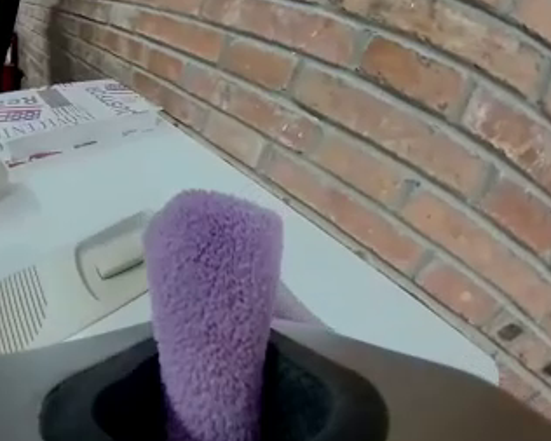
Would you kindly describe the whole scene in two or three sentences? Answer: A fuzzy purple cloth is held upright in the dark gripper in the foreground. Behind it is a white surface with a pale plastic object that has ridges on it, and a printed cardboard box at the far left. A red brick wall runs along the back.
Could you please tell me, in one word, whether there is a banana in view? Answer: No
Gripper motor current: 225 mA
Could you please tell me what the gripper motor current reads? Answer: It reads 225 mA.
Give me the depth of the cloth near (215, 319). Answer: around 6.7 cm
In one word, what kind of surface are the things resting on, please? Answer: Table
